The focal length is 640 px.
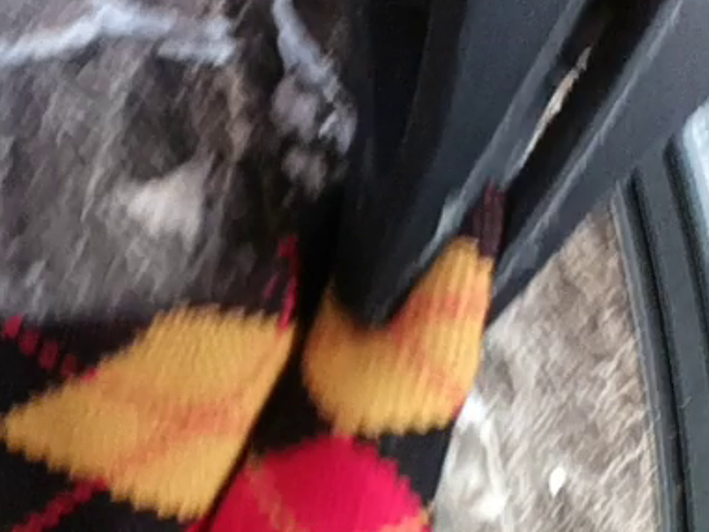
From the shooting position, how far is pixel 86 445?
0.087 m

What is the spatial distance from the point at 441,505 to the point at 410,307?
2.23 inches

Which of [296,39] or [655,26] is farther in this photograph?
[296,39]

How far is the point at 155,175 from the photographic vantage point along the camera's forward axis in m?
0.111

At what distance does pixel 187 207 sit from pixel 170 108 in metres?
0.020

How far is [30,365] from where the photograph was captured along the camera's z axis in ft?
0.294

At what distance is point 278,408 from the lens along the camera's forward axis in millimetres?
96

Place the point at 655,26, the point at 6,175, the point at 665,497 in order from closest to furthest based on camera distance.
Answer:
the point at 655,26
the point at 6,175
the point at 665,497

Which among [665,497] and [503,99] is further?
[665,497]

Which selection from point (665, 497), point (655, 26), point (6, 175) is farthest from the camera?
point (665, 497)

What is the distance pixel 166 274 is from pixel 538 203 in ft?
0.207

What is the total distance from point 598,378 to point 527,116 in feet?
0.329

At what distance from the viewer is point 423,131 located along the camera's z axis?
0.271 feet

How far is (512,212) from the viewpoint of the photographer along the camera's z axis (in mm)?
88

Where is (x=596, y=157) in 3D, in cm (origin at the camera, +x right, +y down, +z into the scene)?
(3.3, -1.5, 8.3)

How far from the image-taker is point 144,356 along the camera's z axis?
0.092 meters

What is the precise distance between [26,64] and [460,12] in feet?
0.258

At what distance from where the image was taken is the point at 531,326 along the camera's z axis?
0.148 meters

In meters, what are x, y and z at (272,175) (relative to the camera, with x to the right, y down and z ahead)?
(-0.016, -0.018, 0.123)

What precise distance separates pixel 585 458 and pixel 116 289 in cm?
11.8

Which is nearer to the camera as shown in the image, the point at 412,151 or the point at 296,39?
the point at 412,151

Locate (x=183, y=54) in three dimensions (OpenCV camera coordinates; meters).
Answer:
(-0.033, -0.042, 0.119)

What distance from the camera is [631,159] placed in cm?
8.4
